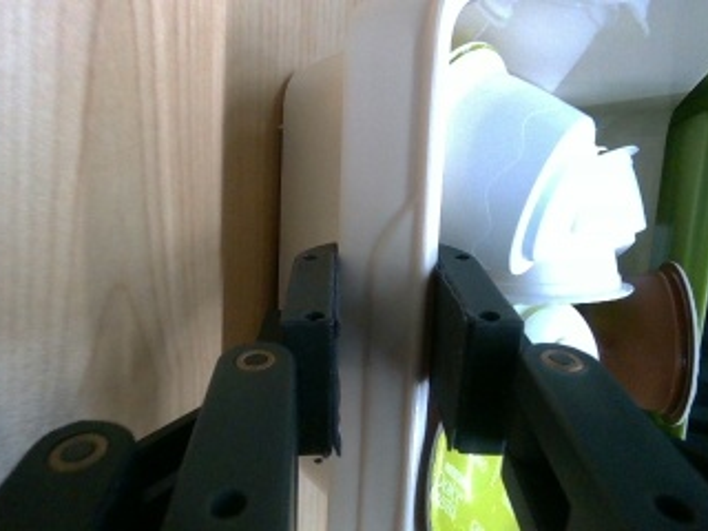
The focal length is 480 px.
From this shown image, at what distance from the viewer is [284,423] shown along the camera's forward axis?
56 millimetres

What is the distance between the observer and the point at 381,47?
0.081 meters

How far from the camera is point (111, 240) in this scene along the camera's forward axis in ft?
0.294

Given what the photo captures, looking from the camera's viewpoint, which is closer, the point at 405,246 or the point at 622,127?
the point at 405,246

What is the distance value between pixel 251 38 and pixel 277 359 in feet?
0.312

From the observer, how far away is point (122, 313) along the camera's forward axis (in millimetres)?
94

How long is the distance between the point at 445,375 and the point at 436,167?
35mm

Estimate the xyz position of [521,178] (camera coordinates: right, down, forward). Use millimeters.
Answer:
(34, -18, 100)

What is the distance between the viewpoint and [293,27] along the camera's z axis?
0.479 feet

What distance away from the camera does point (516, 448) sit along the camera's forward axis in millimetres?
72

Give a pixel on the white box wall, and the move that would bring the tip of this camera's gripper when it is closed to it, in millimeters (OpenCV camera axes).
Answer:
[386, 222], offset (2, -14, -26)

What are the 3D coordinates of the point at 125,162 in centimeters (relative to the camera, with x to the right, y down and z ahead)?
(-4.4, -2.0, 9.0)

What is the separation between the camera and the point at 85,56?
0.080 meters

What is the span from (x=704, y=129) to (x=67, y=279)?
19.5 centimetres

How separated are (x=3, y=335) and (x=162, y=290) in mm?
35

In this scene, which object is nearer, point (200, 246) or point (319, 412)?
point (319, 412)

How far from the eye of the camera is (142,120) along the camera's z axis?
0.094 meters

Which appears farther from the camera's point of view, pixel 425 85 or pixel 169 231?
pixel 169 231
